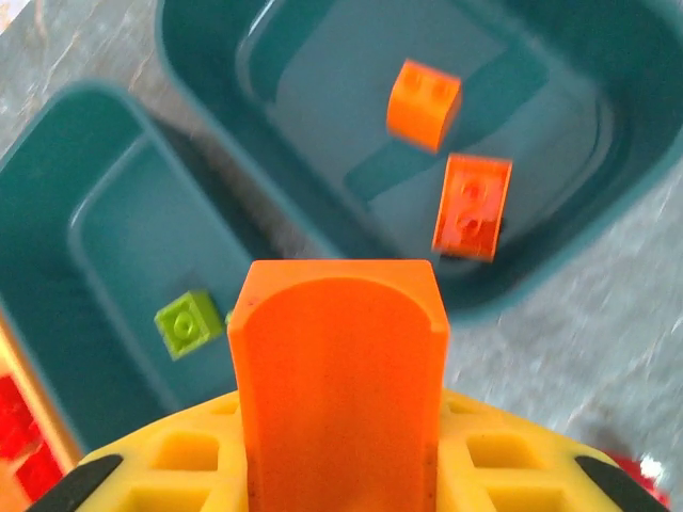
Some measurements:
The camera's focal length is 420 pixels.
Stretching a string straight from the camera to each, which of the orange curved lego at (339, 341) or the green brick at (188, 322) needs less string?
the orange curved lego
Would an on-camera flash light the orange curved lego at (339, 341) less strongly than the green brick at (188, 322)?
no
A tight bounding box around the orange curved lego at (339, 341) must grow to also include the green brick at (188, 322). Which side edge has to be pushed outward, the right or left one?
left
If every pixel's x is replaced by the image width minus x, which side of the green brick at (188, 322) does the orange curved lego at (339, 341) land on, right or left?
left
